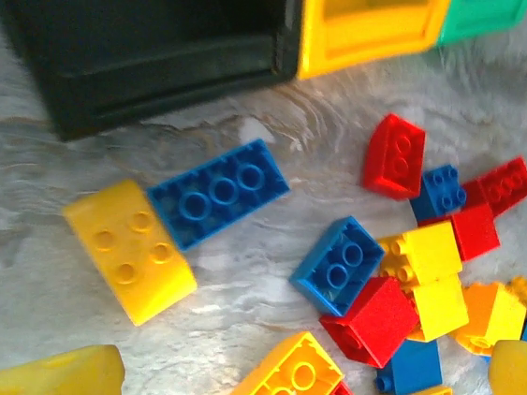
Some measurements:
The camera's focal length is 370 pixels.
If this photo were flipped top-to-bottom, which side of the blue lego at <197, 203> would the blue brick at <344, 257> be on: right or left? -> right
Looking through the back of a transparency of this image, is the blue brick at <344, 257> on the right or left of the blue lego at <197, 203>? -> left
